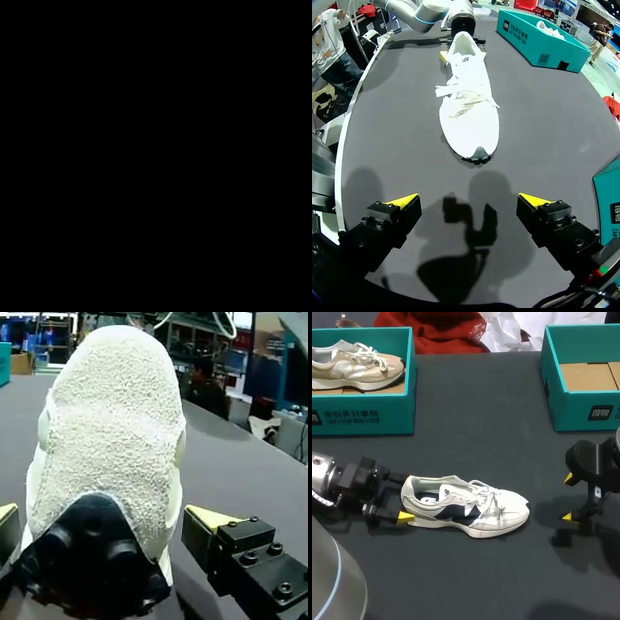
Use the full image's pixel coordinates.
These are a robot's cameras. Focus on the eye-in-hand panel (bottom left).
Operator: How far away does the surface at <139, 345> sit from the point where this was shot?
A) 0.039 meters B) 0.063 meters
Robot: B) 0.063 meters
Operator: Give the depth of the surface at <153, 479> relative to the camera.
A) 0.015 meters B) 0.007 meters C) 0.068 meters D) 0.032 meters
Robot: C) 0.068 meters
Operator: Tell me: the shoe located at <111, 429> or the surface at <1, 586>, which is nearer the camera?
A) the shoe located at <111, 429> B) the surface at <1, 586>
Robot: A) the shoe located at <111, 429>
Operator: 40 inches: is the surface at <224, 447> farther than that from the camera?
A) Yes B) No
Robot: B) No
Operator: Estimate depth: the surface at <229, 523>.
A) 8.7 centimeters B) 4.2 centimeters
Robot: A) 8.7 centimeters
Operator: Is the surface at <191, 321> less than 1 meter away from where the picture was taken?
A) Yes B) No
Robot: B) No
